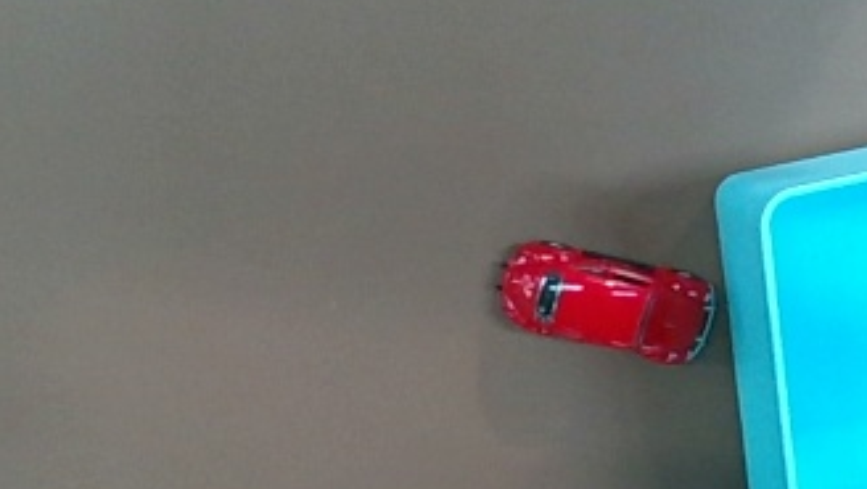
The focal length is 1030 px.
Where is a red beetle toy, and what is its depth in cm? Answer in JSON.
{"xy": [609, 305], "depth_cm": 50.7}
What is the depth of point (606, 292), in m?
0.506
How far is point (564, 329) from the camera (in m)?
0.513
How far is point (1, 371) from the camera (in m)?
0.541
